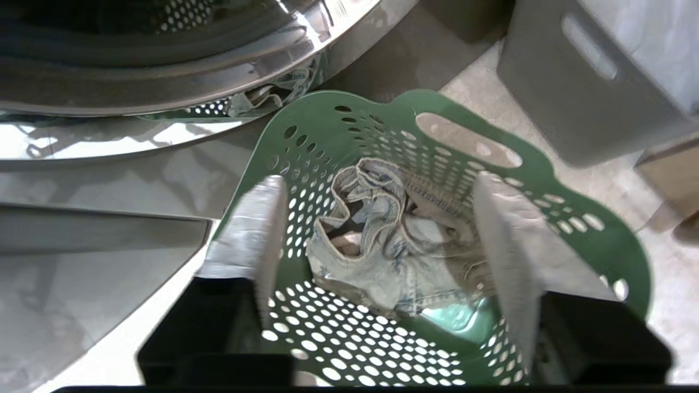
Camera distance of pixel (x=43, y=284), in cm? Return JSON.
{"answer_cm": 48.3}
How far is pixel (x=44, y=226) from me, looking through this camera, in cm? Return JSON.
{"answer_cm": 40.8}
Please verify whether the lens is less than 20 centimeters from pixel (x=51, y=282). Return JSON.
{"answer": false}
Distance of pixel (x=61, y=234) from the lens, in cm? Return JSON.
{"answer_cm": 43.7}
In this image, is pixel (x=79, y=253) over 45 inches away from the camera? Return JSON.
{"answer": false}
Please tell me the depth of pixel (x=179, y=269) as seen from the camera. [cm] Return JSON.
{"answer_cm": 72.9}
